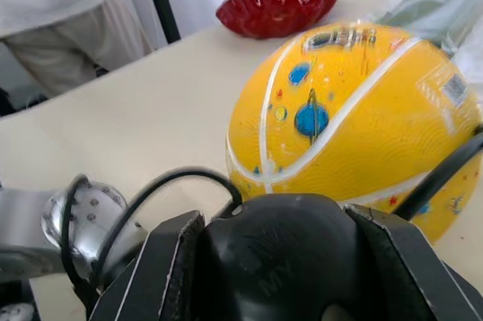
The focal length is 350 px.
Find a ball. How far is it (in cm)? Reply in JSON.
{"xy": [356, 108], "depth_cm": 19.1}
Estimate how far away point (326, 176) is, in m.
0.20
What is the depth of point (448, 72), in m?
0.21
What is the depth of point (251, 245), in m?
0.08
